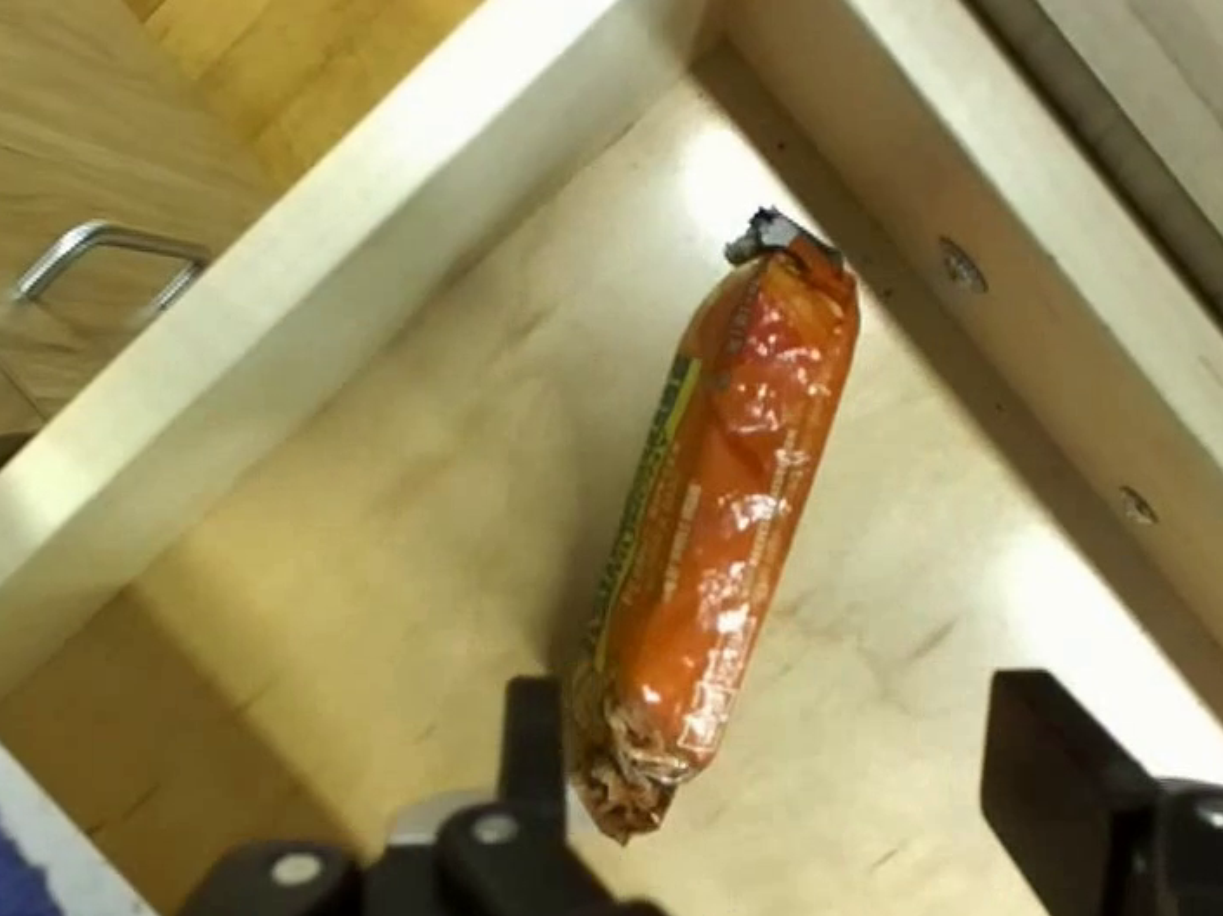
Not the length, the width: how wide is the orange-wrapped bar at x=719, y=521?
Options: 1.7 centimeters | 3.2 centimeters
3.2 centimeters

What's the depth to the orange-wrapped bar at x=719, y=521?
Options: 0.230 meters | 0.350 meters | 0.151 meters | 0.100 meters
0.230 meters

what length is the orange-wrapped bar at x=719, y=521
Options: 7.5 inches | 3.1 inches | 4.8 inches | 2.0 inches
4.8 inches

